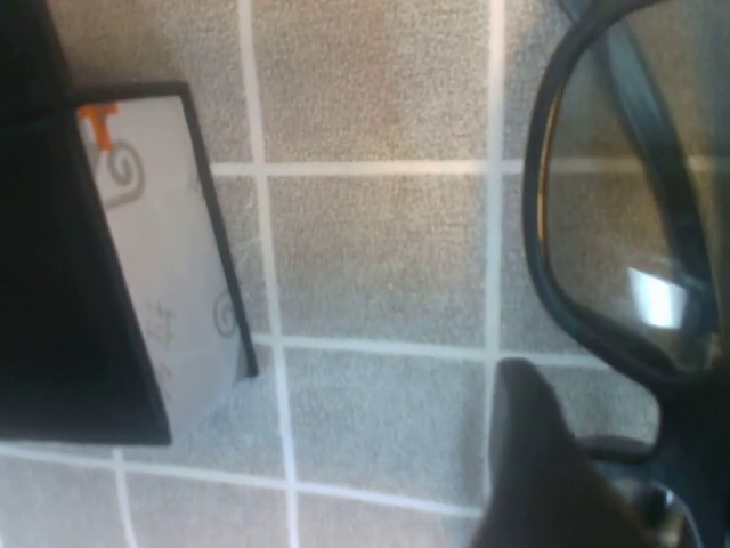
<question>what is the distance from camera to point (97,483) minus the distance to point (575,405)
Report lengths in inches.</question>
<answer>1.7 in</answer>
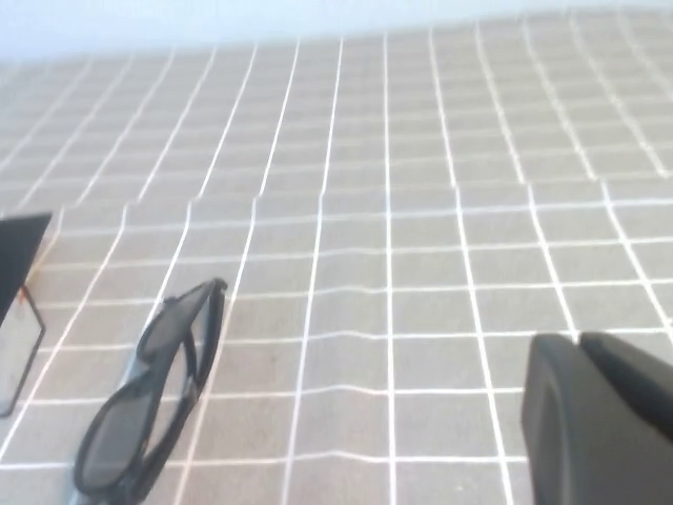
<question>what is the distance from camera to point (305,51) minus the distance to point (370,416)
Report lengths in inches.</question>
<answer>17.3 in</answer>
